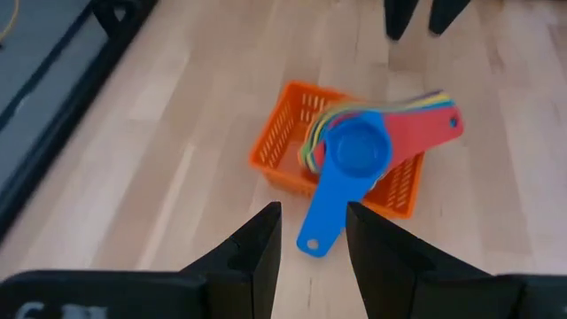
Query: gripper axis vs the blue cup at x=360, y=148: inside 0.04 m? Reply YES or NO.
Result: NO
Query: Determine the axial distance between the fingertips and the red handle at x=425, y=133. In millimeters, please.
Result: I'd say 150 mm.
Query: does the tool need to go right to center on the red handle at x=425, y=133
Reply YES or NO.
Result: YES
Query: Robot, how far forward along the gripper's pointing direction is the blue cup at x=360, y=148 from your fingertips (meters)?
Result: 0.138 m more.
